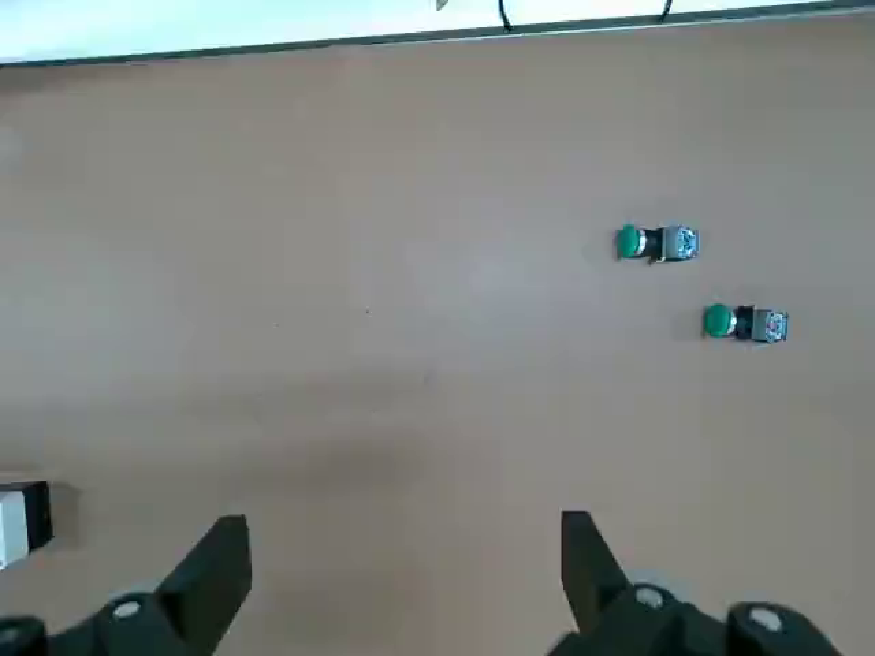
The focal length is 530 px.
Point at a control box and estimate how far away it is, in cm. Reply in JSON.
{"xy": [21, 520], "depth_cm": 55.9}
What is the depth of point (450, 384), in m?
0.600
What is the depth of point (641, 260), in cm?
60.0
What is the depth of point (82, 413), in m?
0.596
